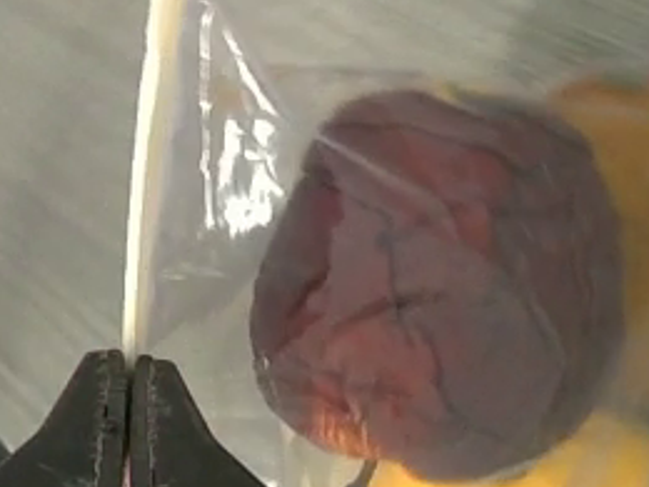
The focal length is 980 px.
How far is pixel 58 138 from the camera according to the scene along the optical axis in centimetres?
34.2

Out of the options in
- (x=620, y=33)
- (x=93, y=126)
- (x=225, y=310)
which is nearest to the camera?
(x=225, y=310)

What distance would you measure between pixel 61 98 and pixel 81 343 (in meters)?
0.089

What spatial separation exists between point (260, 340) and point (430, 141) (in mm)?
46

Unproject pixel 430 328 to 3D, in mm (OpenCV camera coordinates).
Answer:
(18, 15, 178)

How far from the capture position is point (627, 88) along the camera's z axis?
0.753 feet

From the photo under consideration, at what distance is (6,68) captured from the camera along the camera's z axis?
0.352 meters

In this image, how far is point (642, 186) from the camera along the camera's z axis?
0.682 ft

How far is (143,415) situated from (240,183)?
6.4 cm

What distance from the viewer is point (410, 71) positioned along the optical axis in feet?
0.882

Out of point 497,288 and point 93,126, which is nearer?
point 497,288

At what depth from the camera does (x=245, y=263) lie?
0.564 ft

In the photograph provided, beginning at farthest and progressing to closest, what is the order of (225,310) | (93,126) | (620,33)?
(93,126)
(620,33)
(225,310)

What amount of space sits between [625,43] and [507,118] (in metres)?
0.069

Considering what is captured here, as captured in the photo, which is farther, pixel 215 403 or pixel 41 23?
pixel 41 23

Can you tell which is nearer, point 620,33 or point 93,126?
point 620,33

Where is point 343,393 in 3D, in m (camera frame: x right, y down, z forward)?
(0.003, 0.027, 0.179)

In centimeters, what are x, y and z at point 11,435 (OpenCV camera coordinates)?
(-12.6, 7.8, 37.9)

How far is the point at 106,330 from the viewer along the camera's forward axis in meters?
0.342

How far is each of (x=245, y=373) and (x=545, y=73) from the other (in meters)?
0.118

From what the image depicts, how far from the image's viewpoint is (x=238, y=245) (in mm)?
170

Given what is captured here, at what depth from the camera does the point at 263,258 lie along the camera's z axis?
0.174 m

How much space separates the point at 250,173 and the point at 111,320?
189 millimetres
